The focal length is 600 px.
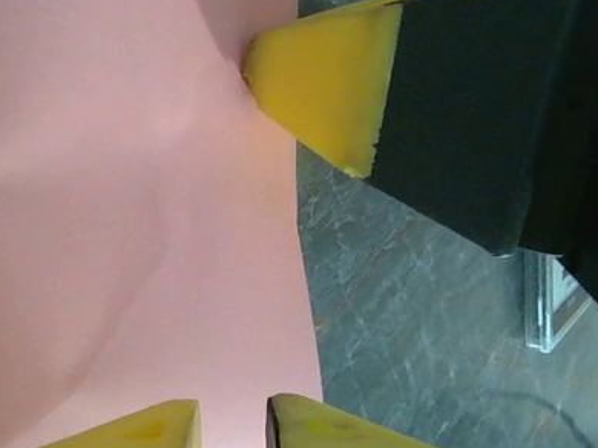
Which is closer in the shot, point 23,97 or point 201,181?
point 23,97

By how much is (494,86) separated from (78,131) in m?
0.08

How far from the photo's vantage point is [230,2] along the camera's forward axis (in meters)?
0.14

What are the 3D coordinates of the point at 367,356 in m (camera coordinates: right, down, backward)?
(0.021, 0.042, -0.198)

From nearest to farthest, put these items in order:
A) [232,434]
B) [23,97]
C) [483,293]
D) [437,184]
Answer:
[23,97], [437,184], [232,434], [483,293]

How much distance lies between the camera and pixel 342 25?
0.12 m

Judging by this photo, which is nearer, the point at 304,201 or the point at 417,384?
the point at 304,201

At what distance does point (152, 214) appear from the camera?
0.13 meters

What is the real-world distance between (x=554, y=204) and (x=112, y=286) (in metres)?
0.09

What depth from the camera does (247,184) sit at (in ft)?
0.48

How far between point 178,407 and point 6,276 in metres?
0.04

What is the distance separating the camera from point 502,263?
26.8 centimetres

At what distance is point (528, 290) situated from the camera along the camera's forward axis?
11.38 inches

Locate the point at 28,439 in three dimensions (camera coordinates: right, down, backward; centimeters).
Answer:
(-5.2, 4.1, -11.1)

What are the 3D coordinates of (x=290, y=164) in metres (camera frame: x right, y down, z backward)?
(-0.003, -0.015, -0.158)

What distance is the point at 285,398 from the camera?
91 mm

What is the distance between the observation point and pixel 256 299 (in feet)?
0.51

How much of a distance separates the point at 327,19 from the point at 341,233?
72 mm

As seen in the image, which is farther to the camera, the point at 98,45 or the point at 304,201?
the point at 304,201

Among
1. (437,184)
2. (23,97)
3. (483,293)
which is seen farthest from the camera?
(483,293)

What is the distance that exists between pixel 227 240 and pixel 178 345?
0.089ft

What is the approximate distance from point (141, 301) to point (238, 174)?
3.8 cm

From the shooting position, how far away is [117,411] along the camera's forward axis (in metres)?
0.13
